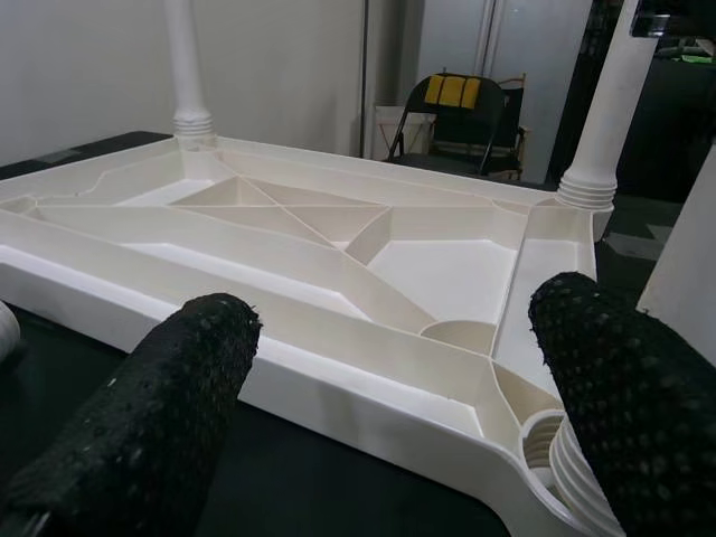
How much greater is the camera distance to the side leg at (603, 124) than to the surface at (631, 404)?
About 367 mm.
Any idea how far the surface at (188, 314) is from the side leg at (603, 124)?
About 468 mm.
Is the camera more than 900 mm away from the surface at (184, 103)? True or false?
False.
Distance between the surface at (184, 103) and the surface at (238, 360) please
About 543 mm.
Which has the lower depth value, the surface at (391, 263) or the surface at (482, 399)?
The surface at (482, 399).
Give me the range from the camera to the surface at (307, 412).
About 220 mm.
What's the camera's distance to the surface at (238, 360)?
About 89 mm.
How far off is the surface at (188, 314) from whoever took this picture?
About 81 mm.
